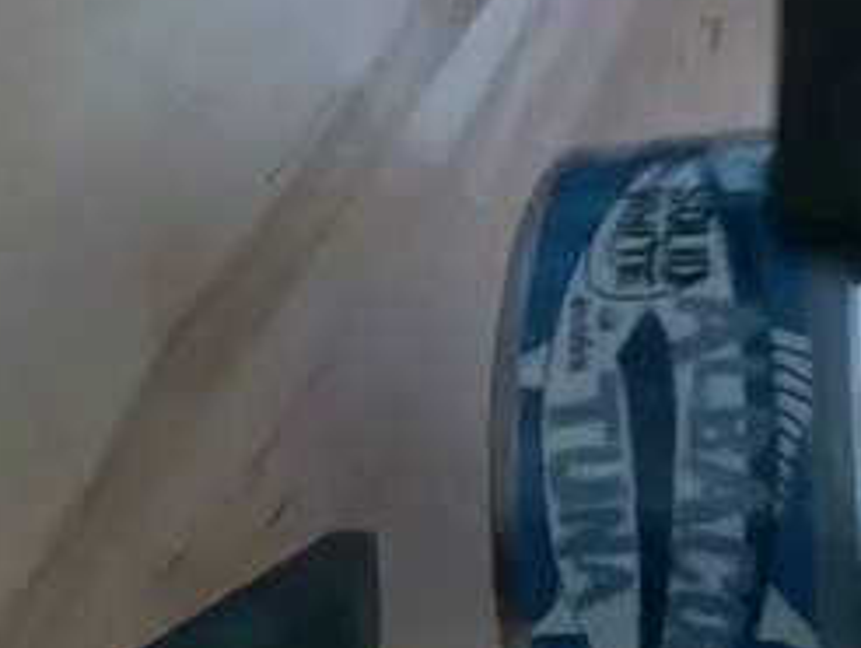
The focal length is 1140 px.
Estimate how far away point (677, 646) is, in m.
0.102
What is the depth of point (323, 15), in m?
0.196
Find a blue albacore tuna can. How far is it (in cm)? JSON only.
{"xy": [677, 380], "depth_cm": 10.2}
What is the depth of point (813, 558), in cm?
9.8
